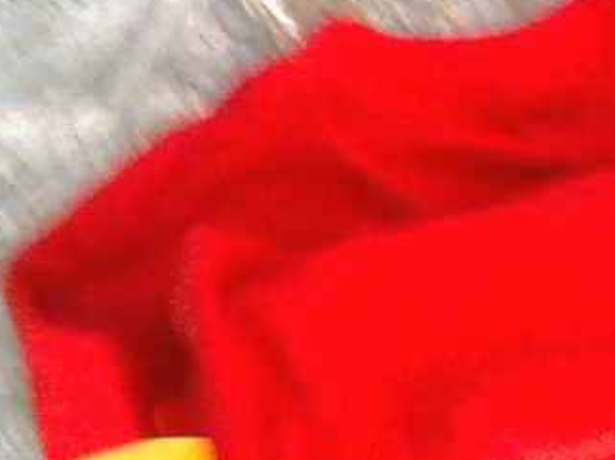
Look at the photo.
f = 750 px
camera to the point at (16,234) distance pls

0.188 m

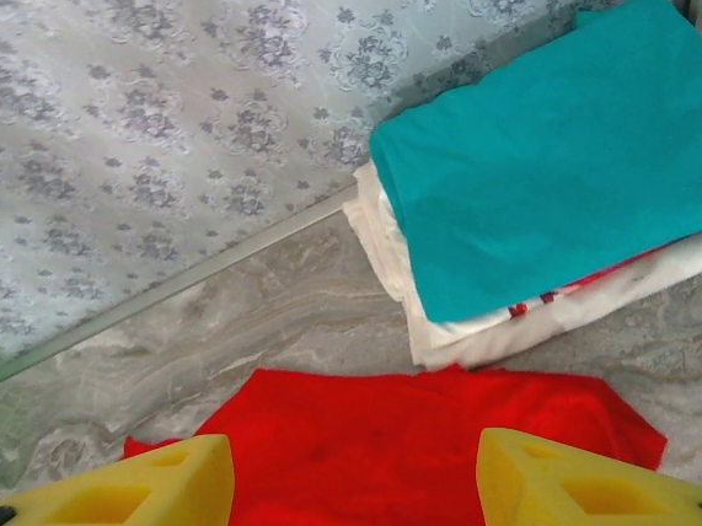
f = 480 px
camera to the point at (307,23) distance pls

0.351 m

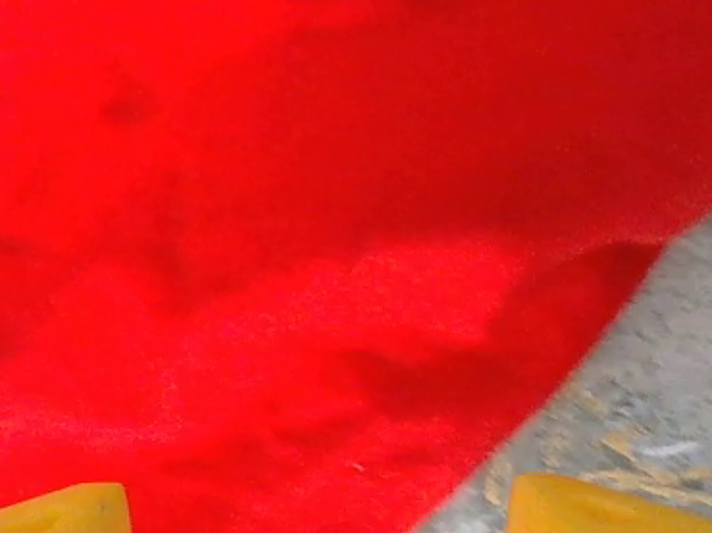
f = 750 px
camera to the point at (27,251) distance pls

0.170 m

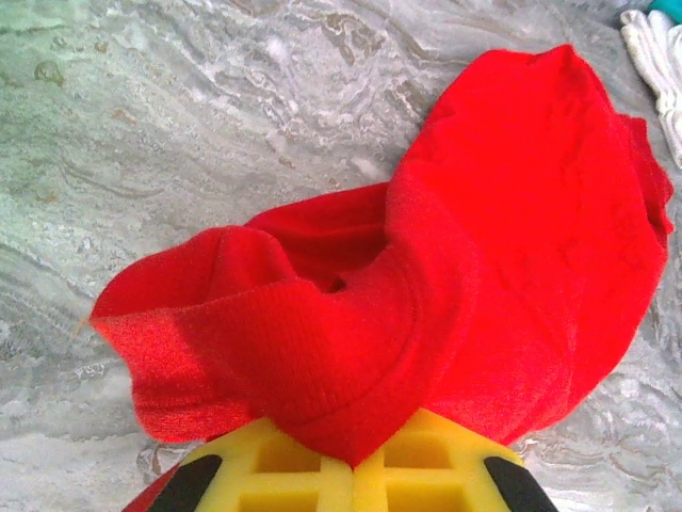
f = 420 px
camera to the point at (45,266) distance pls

0.201 m

